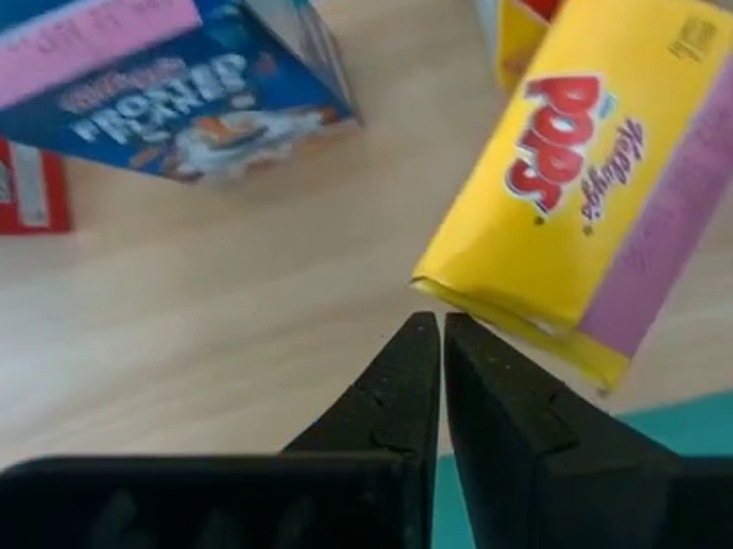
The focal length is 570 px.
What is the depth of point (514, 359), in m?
0.083
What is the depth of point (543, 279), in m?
0.098
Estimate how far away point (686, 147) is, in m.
0.095
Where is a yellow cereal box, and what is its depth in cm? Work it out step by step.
Location: (652, 89)
Opposite edges: (517, 334), (698, 3)
Size in the image = sqrt((698 - 517)**2 + (334 - 3)**2) = 377 px
Actual size ~ 6.3 cm
Distance = focal length * actual size / size in the image = 570 * 6.3 / 377 = 9.5 cm
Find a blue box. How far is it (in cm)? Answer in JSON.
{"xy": [138, 48], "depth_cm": 11.9}
